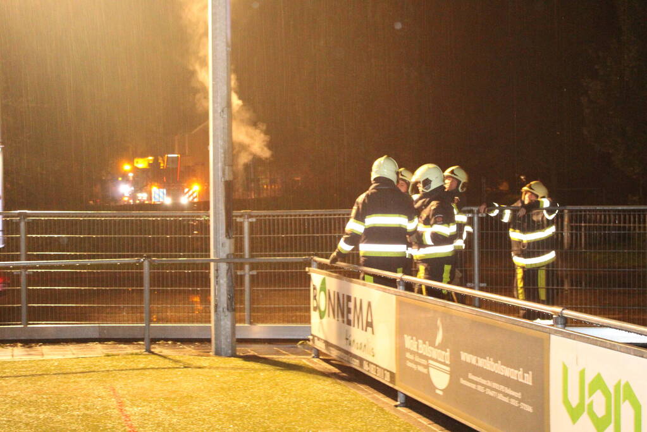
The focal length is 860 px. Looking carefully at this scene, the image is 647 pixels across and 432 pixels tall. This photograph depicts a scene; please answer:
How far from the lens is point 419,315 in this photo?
6.62 metres

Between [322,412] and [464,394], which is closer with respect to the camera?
[464,394]

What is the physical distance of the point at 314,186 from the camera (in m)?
40.0

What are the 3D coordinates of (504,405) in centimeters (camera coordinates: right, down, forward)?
(114, 119, 540)

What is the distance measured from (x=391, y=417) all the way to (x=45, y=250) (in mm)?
6277

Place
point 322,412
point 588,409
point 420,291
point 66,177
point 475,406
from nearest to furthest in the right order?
point 588,409, point 475,406, point 322,412, point 420,291, point 66,177

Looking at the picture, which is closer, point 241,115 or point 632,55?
point 632,55

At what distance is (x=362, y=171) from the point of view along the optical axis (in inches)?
1423

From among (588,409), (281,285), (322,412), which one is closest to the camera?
(588,409)

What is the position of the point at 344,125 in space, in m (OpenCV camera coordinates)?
(0.81, -3.50, 33.19)

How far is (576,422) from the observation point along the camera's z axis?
4629 millimetres

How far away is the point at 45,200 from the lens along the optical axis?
37.8 metres

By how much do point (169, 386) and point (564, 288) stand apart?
17.2 feet

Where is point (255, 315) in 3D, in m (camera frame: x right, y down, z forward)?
(-0.95, 1.39, 11.90)

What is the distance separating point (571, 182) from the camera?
125 feet

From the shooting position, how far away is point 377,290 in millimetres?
7418

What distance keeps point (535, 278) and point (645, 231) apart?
143 centimetres

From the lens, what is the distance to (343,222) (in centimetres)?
1122

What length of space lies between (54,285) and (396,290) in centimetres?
596

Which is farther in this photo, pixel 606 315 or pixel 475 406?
pixel 606 315

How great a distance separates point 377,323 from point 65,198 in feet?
111

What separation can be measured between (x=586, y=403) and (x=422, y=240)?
486cm

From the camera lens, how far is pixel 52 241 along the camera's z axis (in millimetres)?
11180
